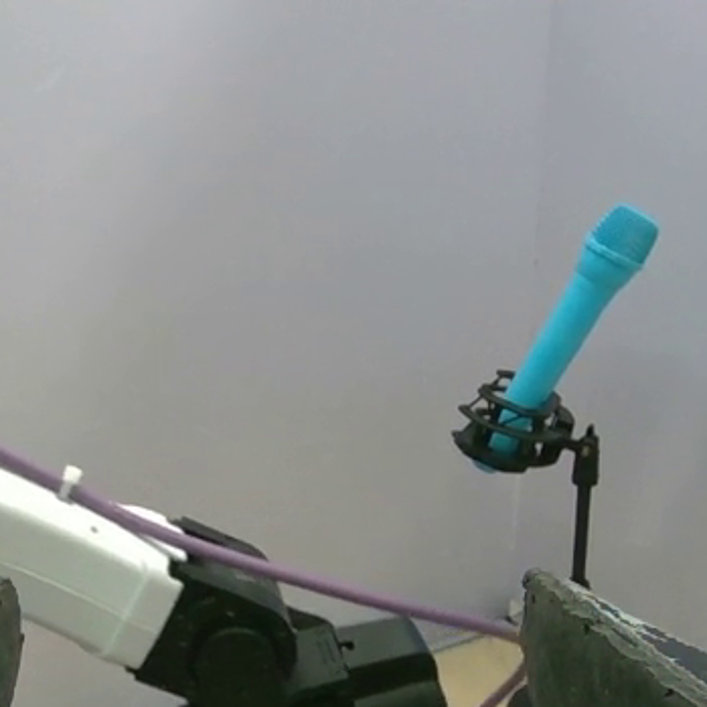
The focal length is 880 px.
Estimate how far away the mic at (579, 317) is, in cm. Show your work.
True size ~ 16.6 cm
Opposite edges: (532, 408), (636, 211)
Size in pixels = sqrt((636 - 532)**2 + (408 - 211)**2) = 223 px
Depth = focal length * true size / size in pixels = 880 * 16.6 / 223 = 65.5 cm
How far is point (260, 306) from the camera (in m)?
0.793
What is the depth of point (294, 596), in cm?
90.5
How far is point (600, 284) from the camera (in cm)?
66.3
